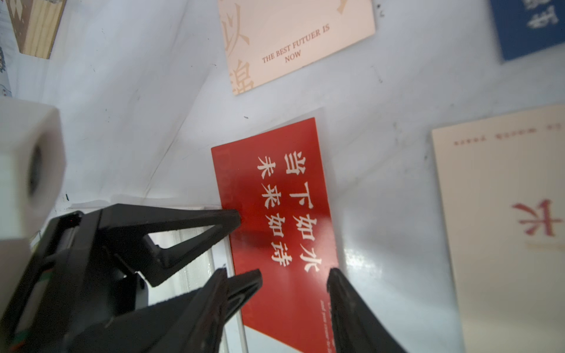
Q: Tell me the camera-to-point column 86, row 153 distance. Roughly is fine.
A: 30 centimeters
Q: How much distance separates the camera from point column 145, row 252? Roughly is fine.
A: 12 centimeters
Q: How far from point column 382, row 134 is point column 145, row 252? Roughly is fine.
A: 15 centimeters
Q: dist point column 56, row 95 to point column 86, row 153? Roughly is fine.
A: 13 centimeters
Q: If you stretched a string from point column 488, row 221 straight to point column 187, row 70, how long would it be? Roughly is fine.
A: 21 centimeters
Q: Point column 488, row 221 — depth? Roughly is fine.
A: 8 centimeters
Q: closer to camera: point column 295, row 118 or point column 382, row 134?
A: Point column 382, row 134
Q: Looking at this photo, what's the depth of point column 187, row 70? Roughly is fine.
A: 17 centimeters
